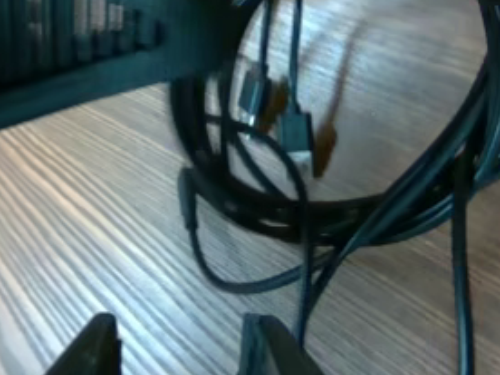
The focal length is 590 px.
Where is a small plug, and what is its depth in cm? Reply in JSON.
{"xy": [296, 131], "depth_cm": 24.7}
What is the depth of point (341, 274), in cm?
23.2
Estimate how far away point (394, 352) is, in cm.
21.5
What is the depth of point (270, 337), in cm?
8.2
